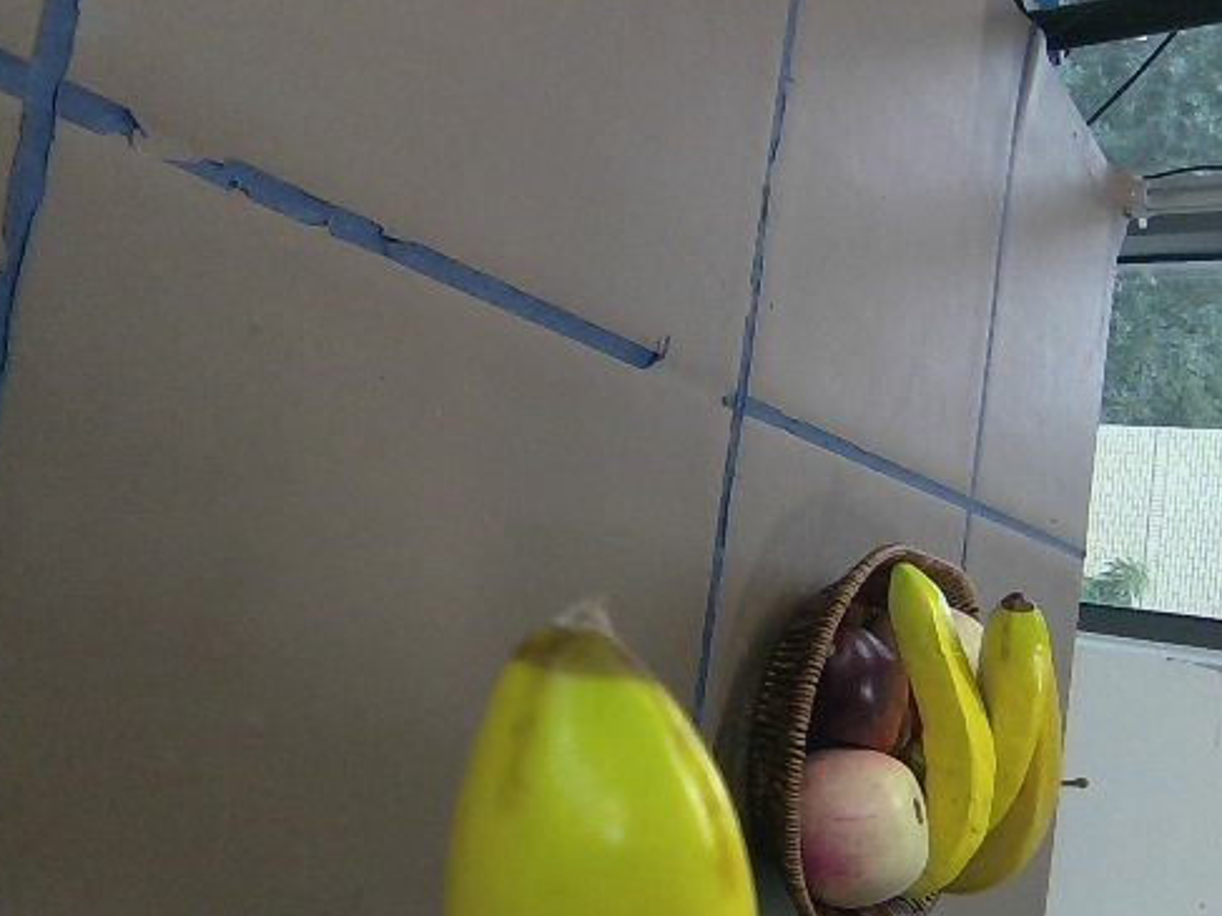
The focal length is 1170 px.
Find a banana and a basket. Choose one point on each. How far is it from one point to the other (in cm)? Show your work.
Banana: at (959, 746), depth ≈ 64.1 cm
Basket: at (781, 708), depth ≈ 60.6 cm
Difference across the image ≈ 11.0 cm
Depth difference = 64.1 − 60.6 = 3.5 cm
Straight-line distance = √(difference across the image² + depth difference²) = √(11.0² + 3.5²) = 11.5 cm
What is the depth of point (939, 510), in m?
0.86
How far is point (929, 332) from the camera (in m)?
0.82
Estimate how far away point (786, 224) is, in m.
0.63
